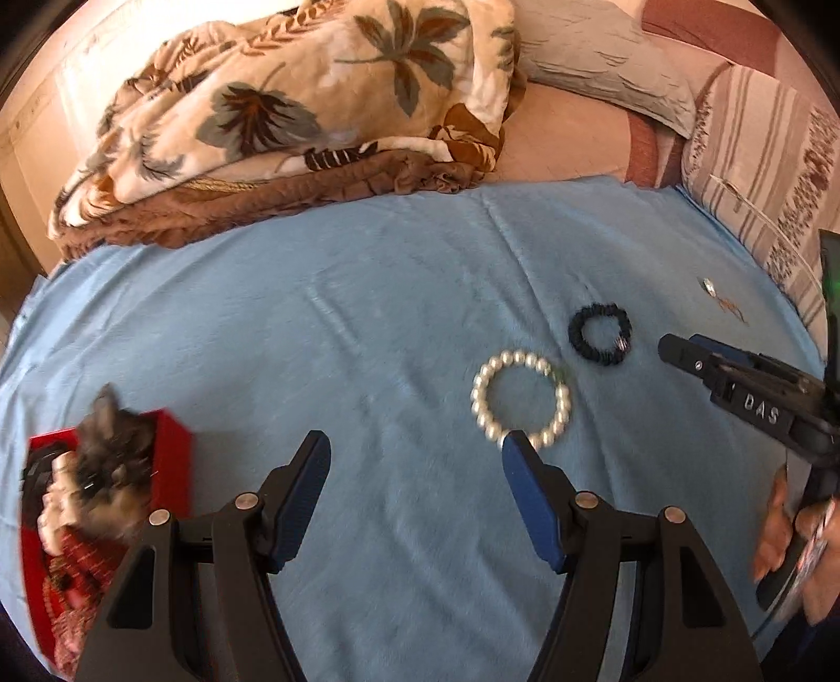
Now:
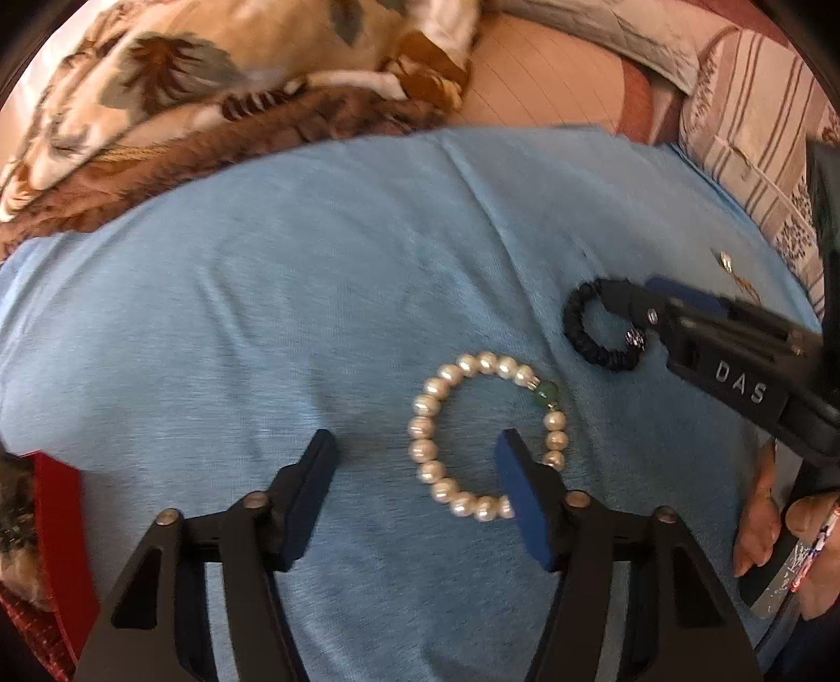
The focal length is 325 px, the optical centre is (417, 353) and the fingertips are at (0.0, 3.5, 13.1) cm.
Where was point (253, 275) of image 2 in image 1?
[354, 295]
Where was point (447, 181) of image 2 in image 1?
[487, 232]
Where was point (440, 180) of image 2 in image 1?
[482, 231]
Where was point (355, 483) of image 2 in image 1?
[436, 428]
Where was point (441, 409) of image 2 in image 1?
[490, 384]
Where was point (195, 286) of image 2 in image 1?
[306, 300]
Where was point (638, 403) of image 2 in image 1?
[624, 387]
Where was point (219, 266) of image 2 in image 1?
[325, 288]
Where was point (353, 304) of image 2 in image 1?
[430, 318]
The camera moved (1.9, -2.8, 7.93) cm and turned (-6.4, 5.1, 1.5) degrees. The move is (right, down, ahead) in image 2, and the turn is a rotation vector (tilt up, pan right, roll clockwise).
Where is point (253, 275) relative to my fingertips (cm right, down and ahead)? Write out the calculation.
Same point in image 1: (354, 295)
Lens distortion: too large to triangulate
Depth ≈ 16.6 cm
Right of the camera ≈ -9.4 cm
Down from the camera ≈ -4.5 cm
From the fingertips = (right, down, depth) − fingertips = (-9.4, -4.5, 16.6) − (0.0, 3.5, 13.1) = (-9.4, -8.0, 3.5) cm
If I closed now, would that point be between the fingertips? no
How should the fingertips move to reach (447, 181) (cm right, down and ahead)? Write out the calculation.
Same point in image 1: (487, 232)
Lens distortion: too large to triangulate
Depth ≈ 21.4 cm
Right of the camera ≈ 2.2 cm
Down from the camera ≈ -12.7 cm
From the fingertips = (right, down, depth) − fingertips = (2.2, -12.7, 21.4) − (0.0, 3.5, 13.1) = (2.2, -16.2, 8.3) cm
If I closed now, would that point be between the fingertips? no
